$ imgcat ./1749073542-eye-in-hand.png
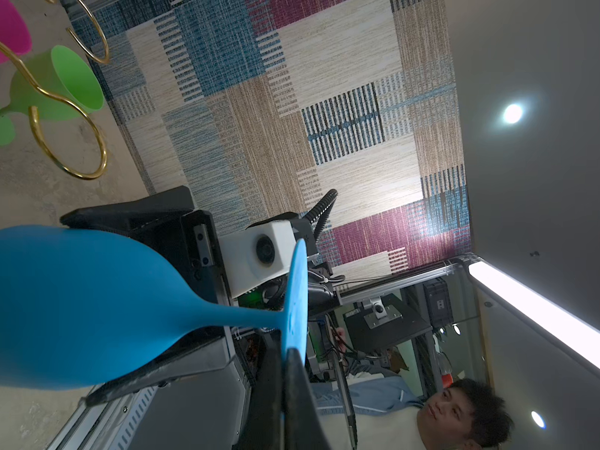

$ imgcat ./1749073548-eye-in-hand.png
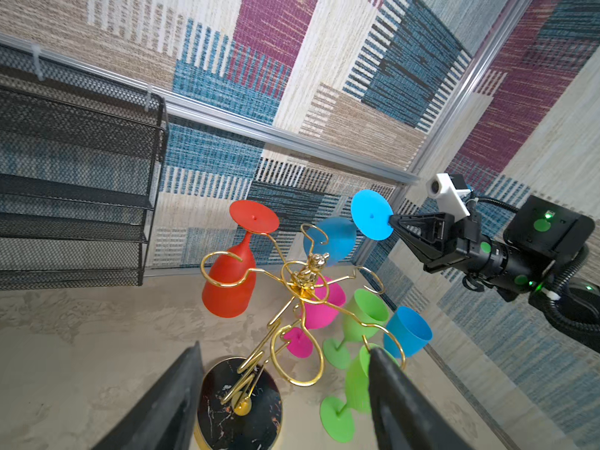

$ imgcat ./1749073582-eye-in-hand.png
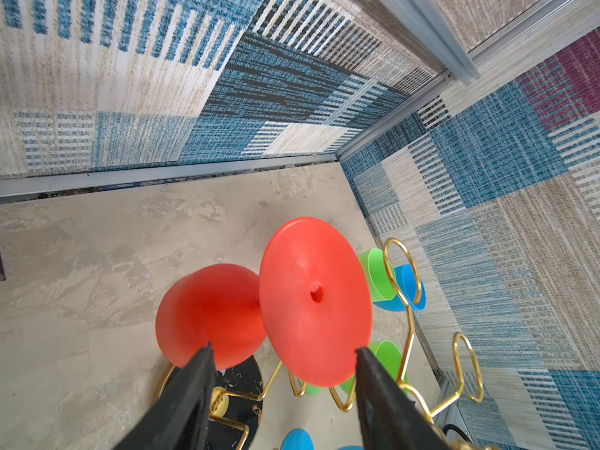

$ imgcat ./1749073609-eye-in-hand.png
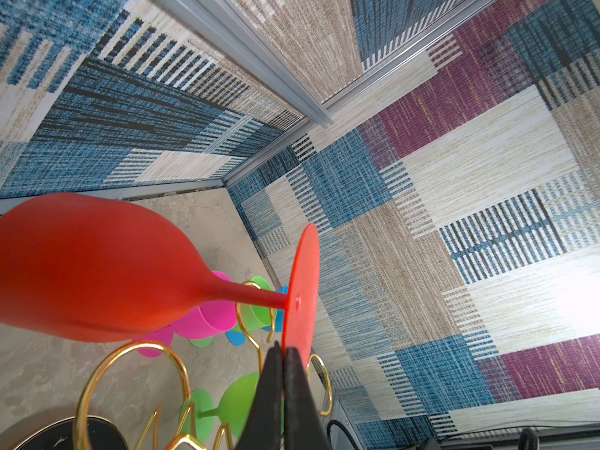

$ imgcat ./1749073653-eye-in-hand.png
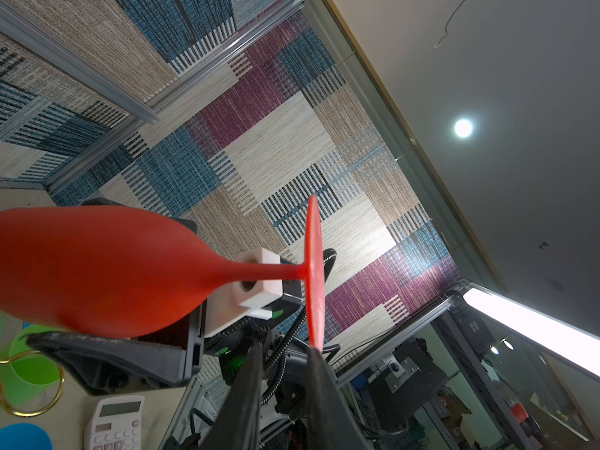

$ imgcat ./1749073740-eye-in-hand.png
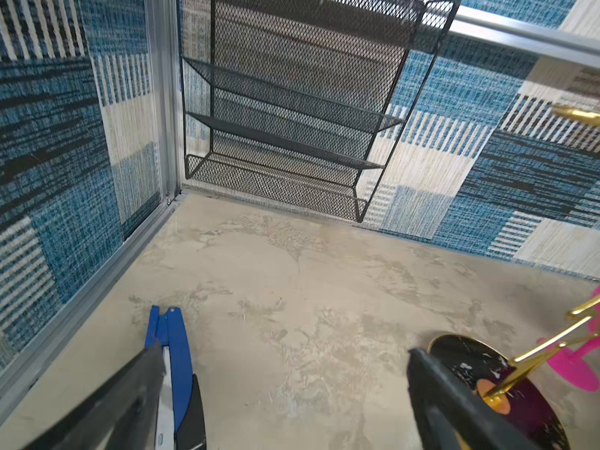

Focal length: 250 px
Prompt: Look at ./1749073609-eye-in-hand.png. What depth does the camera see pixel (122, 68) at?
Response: 268 mm.

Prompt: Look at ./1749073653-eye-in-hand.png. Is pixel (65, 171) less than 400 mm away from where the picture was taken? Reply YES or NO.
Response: NO.

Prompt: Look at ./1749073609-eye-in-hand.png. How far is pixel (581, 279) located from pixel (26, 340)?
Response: 1045 mm.

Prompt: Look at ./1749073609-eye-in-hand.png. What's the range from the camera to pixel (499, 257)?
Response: 675 mm.

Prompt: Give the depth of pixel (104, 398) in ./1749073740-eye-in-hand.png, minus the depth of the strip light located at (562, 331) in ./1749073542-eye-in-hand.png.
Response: -515 mm.

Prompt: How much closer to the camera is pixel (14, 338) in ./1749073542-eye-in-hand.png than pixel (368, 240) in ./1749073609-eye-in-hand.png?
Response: 667 mm.

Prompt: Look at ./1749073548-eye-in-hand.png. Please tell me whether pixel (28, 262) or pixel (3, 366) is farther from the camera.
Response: Pixel (28, 262).

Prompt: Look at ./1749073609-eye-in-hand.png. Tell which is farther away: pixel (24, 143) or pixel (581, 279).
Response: Pixel (581, 279).

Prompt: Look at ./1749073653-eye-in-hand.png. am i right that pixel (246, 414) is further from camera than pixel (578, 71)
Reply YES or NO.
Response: NO.

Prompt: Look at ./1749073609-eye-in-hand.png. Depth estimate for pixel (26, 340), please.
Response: 289 mm.

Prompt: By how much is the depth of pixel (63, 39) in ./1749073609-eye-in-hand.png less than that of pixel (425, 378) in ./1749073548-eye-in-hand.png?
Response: 499 mm.

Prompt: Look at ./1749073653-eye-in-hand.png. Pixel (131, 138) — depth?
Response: 761 mm.

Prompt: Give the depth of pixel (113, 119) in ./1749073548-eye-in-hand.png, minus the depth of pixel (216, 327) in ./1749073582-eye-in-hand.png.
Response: 185 mm.

